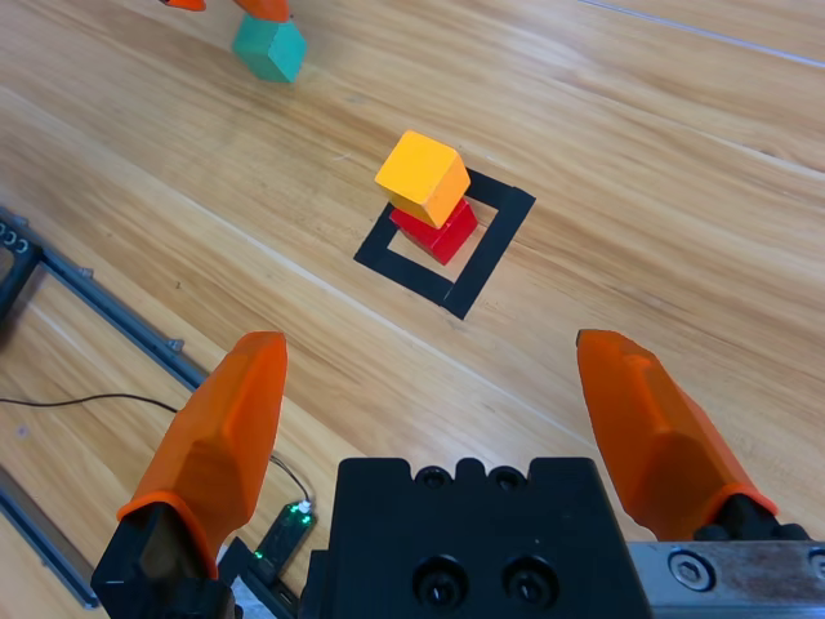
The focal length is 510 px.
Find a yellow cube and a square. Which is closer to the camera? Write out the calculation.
Yellow cube: at (426, 179), depth ≈ 29.8 cm
Square: at (456, 295), depth ≈ 36.6 cm
Depths: 29.8 < 36.6
Answer: yellow cube
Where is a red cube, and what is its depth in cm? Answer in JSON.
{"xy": [442, 241], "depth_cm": 34.3}
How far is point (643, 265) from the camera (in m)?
0.331
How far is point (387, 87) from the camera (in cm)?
41.7
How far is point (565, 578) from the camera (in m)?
0.065
